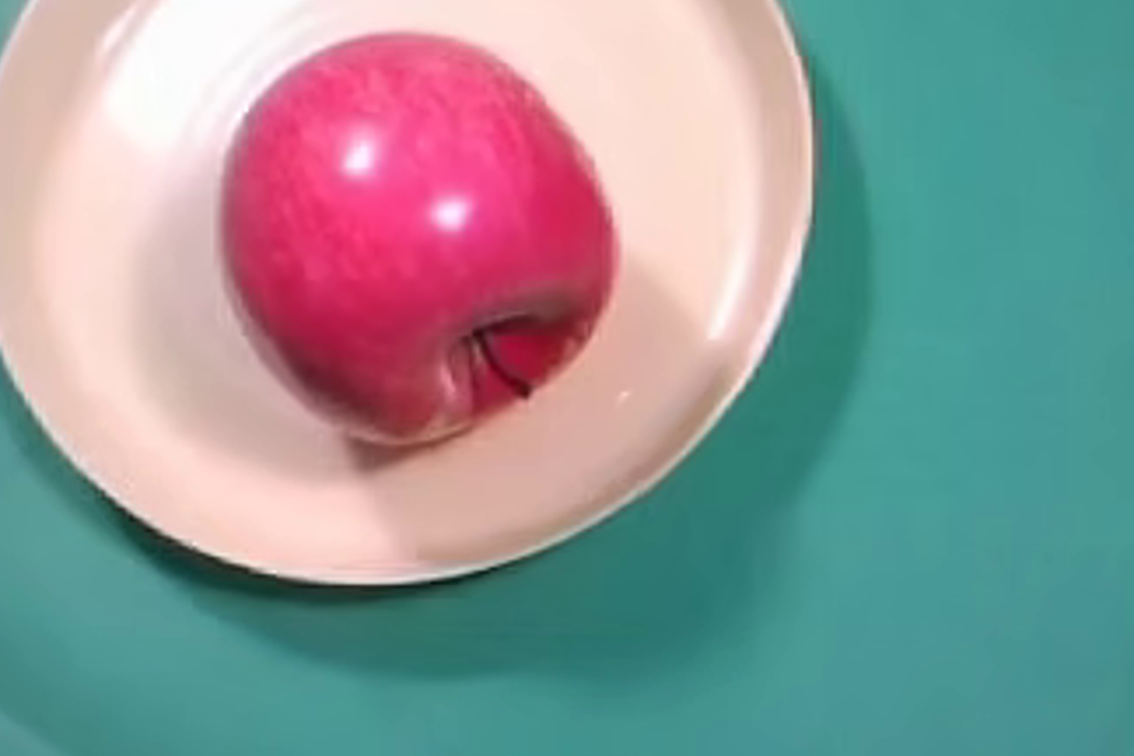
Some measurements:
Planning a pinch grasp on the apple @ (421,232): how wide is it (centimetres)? It's about 6.8 centimetres across.
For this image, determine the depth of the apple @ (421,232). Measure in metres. 0.302 metres from the camera.
